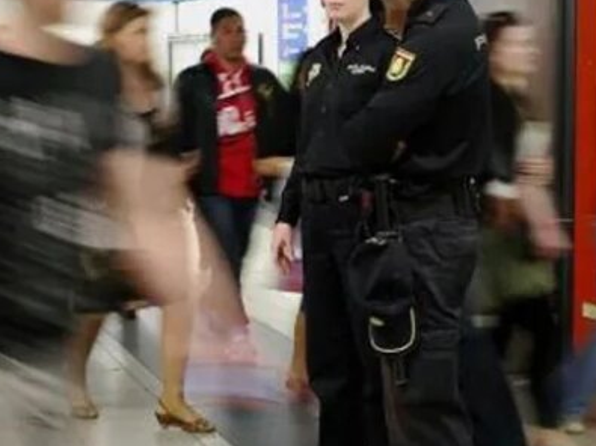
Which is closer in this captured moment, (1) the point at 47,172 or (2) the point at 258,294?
(1) the point at 47,172

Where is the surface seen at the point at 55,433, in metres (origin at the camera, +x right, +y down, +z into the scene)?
(-0.41, 0.35, 2.18)

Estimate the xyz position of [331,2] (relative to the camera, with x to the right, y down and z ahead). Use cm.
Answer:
(9, -61, 351)

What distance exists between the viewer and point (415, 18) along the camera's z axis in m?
2.89

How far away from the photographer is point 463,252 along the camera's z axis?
2928 mm

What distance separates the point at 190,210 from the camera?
488cm

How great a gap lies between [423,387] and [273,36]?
883 cm

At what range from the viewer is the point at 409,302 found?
9.34ft

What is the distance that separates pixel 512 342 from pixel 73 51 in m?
2.70

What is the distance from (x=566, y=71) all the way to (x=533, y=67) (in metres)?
0.98

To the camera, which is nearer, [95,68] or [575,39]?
[95,68]

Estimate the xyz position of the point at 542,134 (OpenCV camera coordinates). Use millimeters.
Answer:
(777, -280, 4044)

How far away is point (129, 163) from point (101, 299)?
259 mm

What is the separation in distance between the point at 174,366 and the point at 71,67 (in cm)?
257

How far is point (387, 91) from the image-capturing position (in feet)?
9.27

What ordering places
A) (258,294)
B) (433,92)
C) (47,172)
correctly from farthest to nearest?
(258,294) → (433,92) → (47,172)

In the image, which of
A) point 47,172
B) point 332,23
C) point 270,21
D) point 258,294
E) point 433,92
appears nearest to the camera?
point 47,172

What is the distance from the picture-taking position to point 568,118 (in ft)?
16.5

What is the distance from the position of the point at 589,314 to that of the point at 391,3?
7.07ft

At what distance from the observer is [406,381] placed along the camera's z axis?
2889mm

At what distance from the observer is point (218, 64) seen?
15.6ft

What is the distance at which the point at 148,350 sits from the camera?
5.83 meters

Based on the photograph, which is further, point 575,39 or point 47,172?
point 575,39
